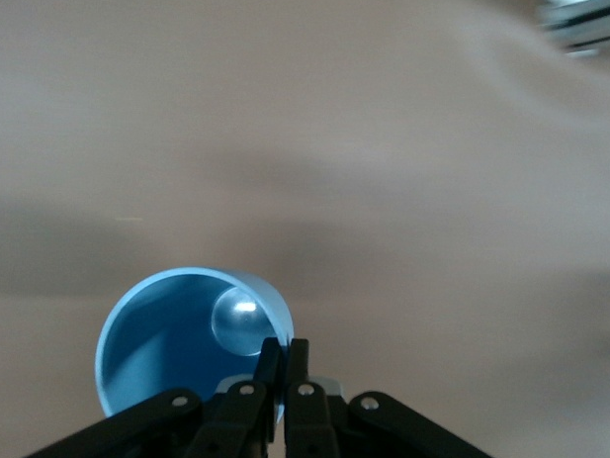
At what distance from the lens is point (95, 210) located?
13.13 inches

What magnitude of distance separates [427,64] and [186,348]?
1.231 feet

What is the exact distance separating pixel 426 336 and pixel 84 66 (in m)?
0.469

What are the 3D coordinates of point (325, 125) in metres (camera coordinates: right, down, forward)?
(0.021, -0.105, 0.389)

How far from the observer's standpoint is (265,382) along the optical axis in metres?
0.126

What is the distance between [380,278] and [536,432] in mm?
434

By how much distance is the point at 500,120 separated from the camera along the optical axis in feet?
1.518

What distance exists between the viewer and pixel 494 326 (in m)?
0.531

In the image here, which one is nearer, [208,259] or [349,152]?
[208,259]

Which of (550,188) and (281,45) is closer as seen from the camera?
(281,45)

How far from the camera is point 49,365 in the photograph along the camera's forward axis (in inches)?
13.64

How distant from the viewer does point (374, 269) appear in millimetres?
444

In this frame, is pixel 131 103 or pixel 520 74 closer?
pixel 131 103

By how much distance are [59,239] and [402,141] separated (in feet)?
1.144

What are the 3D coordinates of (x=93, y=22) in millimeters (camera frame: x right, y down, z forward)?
(-169, -165, 306)

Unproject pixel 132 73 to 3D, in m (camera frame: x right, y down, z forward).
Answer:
(-0.145, -0.131, 0.322)

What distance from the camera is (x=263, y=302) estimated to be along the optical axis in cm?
15.6

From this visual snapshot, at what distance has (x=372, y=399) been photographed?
0.110 metres

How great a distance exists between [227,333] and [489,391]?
0.490 meters

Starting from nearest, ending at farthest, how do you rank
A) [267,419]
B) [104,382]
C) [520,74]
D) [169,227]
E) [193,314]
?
[267,419], [104,382], [193,314], [169,227], [520,74]

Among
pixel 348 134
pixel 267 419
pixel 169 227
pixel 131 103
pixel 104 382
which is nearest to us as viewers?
pixel 267 419

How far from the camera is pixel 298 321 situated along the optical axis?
1.393 feet

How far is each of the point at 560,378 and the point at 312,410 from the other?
0.677m
